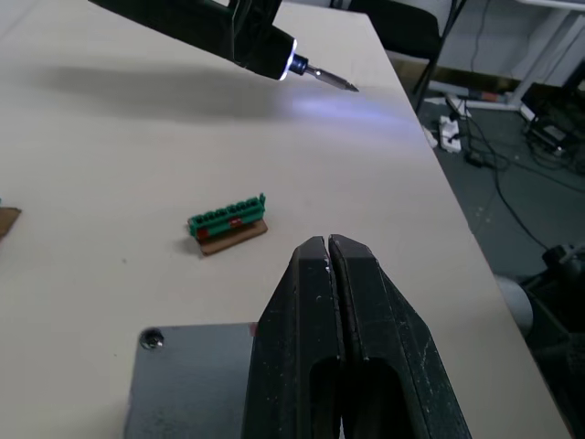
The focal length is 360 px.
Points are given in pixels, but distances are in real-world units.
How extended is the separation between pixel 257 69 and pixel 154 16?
0.286ft

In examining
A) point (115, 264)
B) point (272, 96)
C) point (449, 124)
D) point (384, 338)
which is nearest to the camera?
point (384, 338)

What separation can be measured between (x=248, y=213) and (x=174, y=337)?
10.6 centimetres

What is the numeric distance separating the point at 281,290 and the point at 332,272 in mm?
12

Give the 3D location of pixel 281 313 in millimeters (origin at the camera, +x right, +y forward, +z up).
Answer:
(-2, 67, -18)

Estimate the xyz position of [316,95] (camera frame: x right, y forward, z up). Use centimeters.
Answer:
(2.3, 36.3, 12.4)

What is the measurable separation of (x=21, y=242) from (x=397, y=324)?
224 millimetres

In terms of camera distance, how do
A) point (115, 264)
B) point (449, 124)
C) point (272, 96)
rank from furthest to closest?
point (449, 124) → point (272, 96) → point (115, 264)

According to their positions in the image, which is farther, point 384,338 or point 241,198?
point 241,198

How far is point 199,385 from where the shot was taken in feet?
0.39

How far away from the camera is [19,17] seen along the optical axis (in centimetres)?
39.9

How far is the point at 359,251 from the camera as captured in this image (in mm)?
79

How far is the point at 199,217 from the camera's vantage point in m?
0.21

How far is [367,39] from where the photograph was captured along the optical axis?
49.2cm

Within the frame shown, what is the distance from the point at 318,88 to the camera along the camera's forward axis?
37.4 centimetres

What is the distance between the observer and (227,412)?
0.377 ft

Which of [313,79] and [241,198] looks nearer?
[241,198]

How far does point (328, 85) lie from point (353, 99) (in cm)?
3.3

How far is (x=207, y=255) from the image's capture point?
21.9cm

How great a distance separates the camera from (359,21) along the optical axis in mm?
533

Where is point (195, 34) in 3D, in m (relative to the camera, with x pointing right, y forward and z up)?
(-0.079, 0.284, 0.146)

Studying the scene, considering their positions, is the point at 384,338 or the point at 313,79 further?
the point at 313,79
